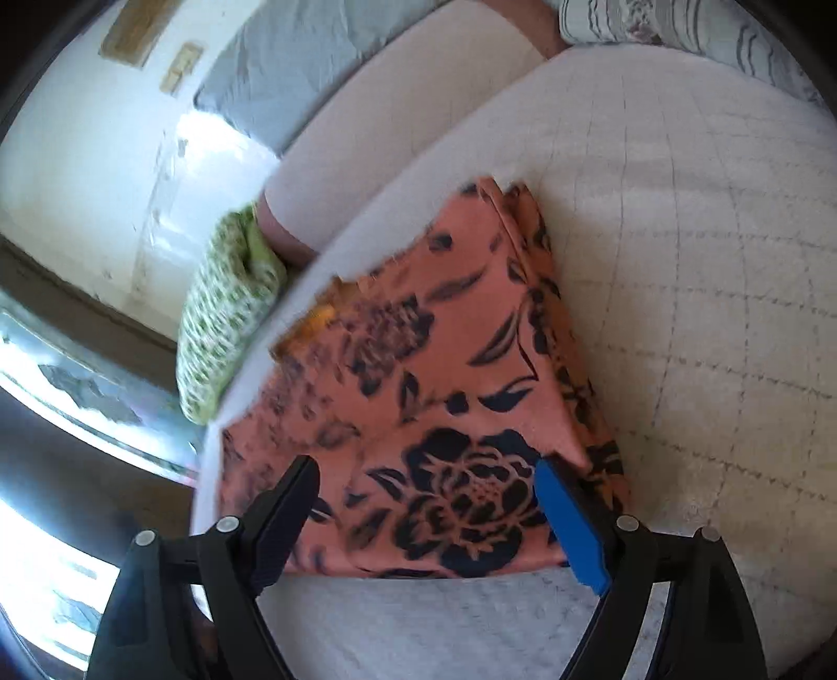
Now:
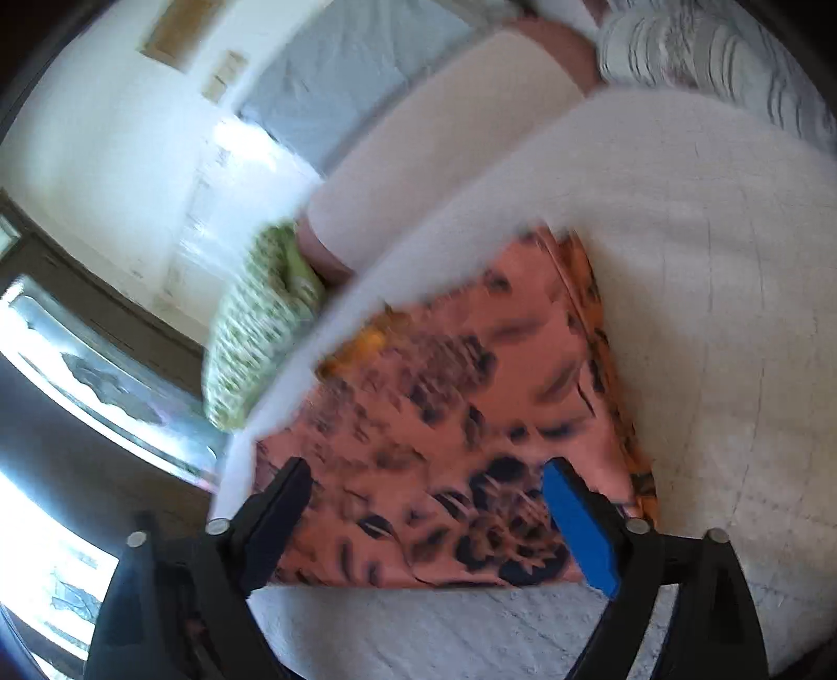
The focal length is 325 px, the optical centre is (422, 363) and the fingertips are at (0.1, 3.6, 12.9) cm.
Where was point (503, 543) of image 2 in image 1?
[446, 526]
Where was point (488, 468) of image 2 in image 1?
[425, 441]
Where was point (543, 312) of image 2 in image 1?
[484, 264]
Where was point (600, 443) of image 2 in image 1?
[546, 408]
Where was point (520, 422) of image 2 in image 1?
[458, 387]
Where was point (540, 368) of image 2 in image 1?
[479, 326]
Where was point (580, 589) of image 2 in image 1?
[534, 579]
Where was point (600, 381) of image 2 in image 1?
[543, 335]
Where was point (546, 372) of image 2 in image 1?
[485, 330]
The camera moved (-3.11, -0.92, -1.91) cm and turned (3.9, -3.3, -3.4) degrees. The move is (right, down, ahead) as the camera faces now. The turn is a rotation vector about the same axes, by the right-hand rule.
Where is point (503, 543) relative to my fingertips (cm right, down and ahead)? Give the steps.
Match in image 1: (446, 526)
Lens distortion: too large to triangulate
Estimated depth ~ 14.4 cm
Right of the camera ~ 4.1 cm
Down from the camera ~ 9.2 cm
Offset = (right, down, depth) - fingertips = (4.1, 9.2, 14.4) - (0.1, 3.6, 12.9) = (4.0, 5.6, 1.5) cm
Between the fingers? no
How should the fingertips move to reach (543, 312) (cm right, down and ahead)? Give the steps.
Match in image 1: (484, 264)
Lens distortion: too large to triangulate
Estimated depth ~ 20.8 cm
Right of the camera ~ 8.2 cm
Down from the camera ~ -3.5 cm
Offset = (right, down, depth) - fingertips = (8.2, -3.5, 20.8) - (0.1, 3.6, 12.9) = (8.1, -7.1, 7.9) cm
Between the fingers? no
